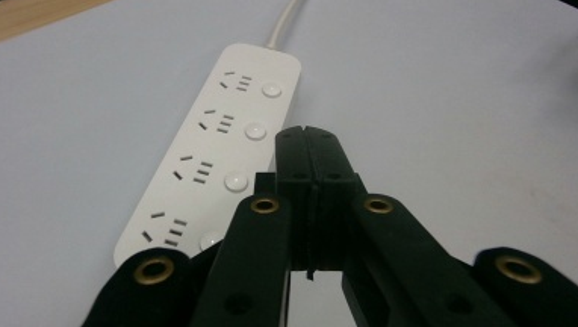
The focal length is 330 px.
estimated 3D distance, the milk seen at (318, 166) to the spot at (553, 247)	No milk visible.
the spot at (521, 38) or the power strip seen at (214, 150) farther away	The spot at (521, 38).
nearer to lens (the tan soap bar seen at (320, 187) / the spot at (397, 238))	Not in the image.
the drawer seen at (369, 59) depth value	Not in view.
